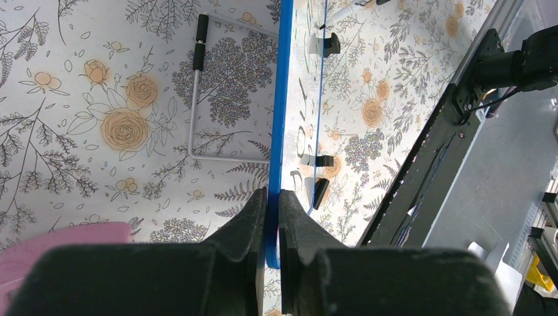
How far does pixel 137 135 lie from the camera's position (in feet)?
0.880

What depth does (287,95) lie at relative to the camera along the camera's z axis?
0.138m

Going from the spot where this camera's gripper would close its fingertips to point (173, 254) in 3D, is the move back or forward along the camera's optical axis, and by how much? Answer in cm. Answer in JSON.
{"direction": "back", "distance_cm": 11.6}

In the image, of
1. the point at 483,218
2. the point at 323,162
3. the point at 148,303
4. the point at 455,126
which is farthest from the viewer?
the point at 483,218

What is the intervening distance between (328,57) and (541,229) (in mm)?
775

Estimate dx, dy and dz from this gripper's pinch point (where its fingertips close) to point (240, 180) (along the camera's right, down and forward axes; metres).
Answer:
(-0.043, 0.004, 0.174)

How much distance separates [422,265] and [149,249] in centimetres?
3.2

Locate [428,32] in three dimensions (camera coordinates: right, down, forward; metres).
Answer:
(0.251, -0.218, 0.476)

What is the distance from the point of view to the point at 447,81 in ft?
1.678

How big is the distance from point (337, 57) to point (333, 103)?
0.062m

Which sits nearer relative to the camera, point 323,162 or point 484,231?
point 323,162

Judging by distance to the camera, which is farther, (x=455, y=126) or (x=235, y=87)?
(x=455, y=126)

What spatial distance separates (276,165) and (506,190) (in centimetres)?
74.4

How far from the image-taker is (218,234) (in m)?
0.084

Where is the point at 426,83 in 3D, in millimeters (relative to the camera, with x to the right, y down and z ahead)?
(251, -133, 482)

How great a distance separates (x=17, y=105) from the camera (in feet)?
0.736

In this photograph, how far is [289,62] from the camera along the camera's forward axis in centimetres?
14.1

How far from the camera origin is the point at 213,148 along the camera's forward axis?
0.305 metres

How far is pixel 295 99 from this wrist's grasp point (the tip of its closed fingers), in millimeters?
56

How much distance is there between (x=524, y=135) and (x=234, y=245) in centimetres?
86.3

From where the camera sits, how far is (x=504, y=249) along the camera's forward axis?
64.3 centimetres

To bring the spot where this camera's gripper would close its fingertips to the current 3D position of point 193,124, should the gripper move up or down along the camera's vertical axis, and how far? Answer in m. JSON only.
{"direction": "up", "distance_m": 0.056}

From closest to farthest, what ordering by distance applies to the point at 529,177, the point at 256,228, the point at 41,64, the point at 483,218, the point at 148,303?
1. the point at 148,303
2. the point at 256,228
3. the point at 41,64
4. the point at 483,218
5. the point at 529,177

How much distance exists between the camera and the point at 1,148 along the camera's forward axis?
0.728 feet

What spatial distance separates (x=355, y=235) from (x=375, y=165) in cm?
11.0

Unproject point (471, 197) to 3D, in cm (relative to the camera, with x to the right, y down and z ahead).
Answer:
(39.1, 7.4, 57.4)

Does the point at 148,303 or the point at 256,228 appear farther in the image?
the point at 256,228
